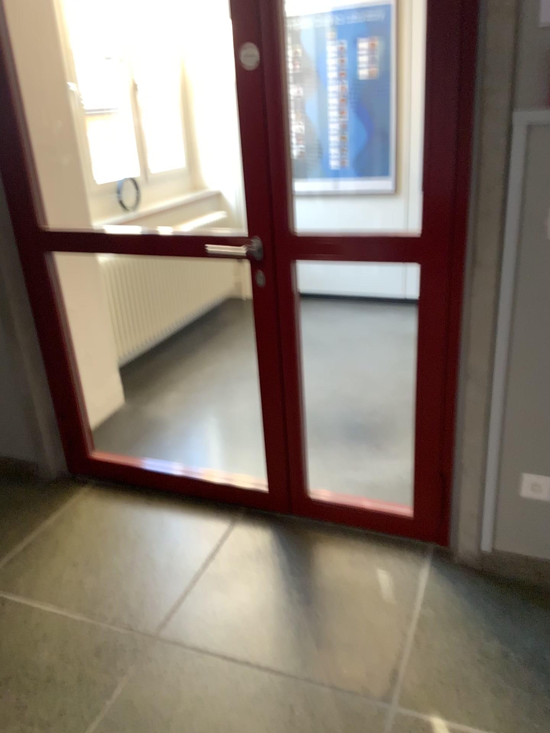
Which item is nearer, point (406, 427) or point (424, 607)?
point (424, 607)

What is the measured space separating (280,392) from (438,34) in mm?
1197

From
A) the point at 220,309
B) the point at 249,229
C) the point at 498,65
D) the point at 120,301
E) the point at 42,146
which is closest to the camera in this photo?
the point at 498,65

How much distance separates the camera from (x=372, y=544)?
220 centimetres

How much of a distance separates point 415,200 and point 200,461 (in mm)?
1543

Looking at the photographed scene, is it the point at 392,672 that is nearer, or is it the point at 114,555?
the point at 392,672

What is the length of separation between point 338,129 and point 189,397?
7.46 ft

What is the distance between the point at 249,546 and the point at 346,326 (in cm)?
234

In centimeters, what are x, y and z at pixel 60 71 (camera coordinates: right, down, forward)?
(-97, -131, 274)

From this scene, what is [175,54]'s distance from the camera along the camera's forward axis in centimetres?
448

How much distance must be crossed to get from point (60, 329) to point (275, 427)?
0.97 metres

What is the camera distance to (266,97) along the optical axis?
180 cm

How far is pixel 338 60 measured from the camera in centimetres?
417

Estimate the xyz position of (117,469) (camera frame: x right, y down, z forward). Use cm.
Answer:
(-69, 46, 265)

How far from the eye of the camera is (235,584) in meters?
2.05

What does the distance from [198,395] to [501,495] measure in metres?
1.87

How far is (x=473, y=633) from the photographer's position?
1.81 m

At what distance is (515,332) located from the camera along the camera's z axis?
1.74 meters

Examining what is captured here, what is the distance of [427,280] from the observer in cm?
182

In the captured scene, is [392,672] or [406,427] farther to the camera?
[406,427]

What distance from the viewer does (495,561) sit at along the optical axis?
203cm

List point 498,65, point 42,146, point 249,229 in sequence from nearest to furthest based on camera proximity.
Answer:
point 498,65 < point 249,229 < point 42,146

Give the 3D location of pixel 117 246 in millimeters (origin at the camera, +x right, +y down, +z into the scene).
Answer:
(-530, -394, 2041)
